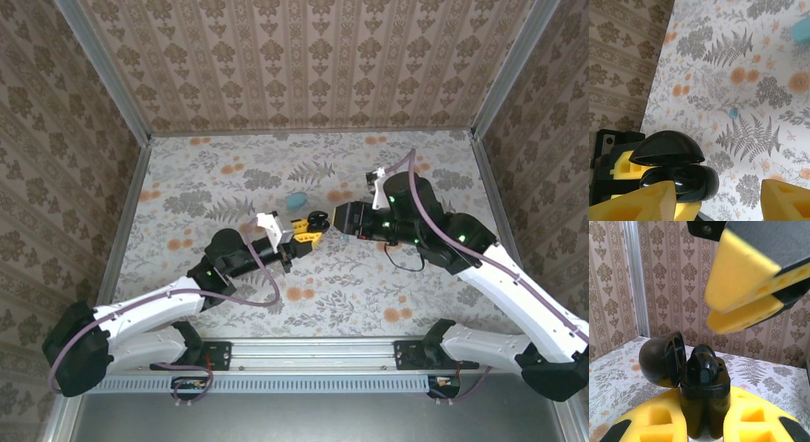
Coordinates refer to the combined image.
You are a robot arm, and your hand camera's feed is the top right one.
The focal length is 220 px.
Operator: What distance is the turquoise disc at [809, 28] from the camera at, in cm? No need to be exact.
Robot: Depth: 37 cm.
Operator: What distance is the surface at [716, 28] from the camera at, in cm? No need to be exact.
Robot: Depth: 58 cm.
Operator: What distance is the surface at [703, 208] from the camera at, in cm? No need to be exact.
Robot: Depth: 49 cm.
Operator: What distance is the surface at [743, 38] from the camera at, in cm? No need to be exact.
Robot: Depth: 51 cm.
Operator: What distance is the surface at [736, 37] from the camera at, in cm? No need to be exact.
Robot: Depth: 52 cm.
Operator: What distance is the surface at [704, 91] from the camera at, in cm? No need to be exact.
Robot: Depth: 56 cm.
